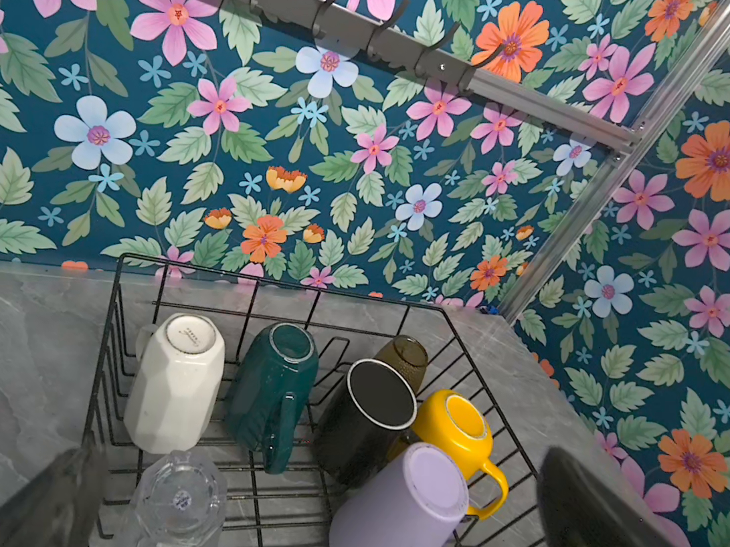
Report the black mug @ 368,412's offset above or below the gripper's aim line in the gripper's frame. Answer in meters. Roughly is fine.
down: 0.27 meters
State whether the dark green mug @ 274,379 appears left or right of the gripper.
left
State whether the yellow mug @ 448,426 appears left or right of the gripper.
right
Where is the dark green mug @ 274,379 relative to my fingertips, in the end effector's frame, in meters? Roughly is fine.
left: 0.04 meters, down: 0.24 meters, forward: 0.26 meters
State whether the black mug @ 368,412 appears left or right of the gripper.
right
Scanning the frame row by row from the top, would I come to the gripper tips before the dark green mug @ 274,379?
no
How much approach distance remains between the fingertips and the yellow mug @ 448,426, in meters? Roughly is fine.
approx. 0.26 meters
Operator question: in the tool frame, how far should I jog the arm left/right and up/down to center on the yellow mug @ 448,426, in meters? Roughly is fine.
right: 0.14 meters, down: 0.30 meters
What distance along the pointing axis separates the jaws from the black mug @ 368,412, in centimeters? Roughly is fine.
approx. 25 centimeters
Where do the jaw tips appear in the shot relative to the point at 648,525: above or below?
above
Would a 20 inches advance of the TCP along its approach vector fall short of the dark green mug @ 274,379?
no
